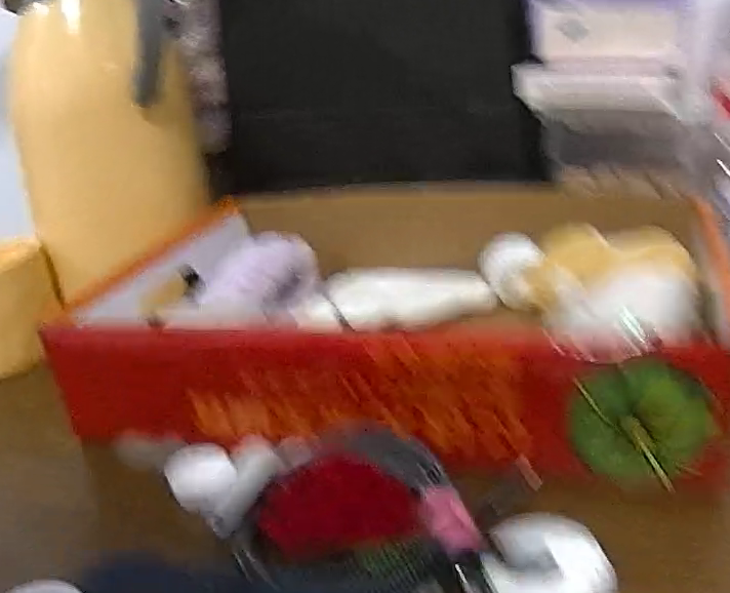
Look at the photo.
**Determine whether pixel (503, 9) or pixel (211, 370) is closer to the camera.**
pixel (211, 370)

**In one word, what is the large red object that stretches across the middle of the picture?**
Box

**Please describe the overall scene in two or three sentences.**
The image is blurred and shows an open red box with orange markings and a round green design on its front, resting on a brown surface. The box holds several soft-looking white, pale purple and yellow items, and a tall yellow container stands behind it on the left. A black panel and some pale stacked items are visible in the background, while a dark red and black object with white items beside it is in the foreground.

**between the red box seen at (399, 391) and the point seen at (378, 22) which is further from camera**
the point seen at (378, 22)

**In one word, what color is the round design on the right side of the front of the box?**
Green

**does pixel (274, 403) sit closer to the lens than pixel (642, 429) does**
no

